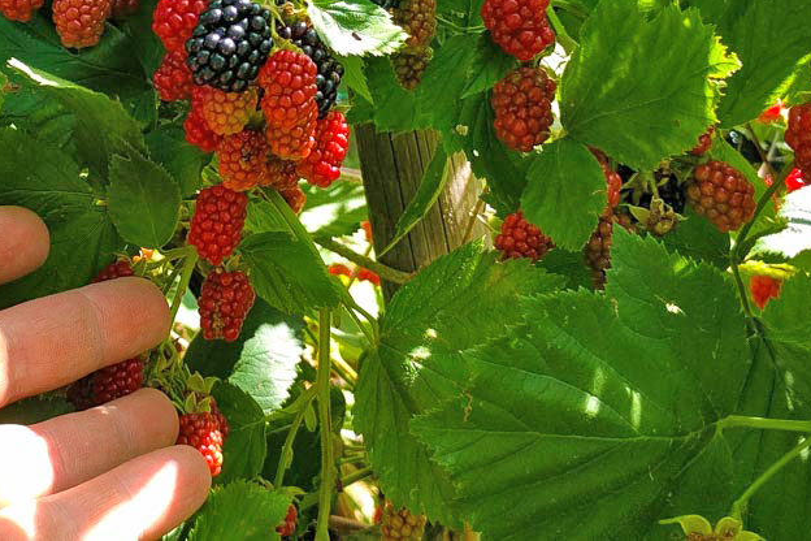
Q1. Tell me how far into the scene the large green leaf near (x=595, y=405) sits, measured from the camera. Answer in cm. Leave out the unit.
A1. 38.6

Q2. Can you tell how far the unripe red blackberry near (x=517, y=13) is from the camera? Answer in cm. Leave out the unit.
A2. 40.2

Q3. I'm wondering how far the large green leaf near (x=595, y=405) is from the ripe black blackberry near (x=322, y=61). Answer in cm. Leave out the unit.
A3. 10.3

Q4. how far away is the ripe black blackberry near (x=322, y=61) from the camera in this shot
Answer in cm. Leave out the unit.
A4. 38.1

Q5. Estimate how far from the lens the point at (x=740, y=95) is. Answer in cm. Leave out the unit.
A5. 42.6

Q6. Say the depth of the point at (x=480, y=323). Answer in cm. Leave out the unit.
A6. 43.2

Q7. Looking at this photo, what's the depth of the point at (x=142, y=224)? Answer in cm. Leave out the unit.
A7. 42.6

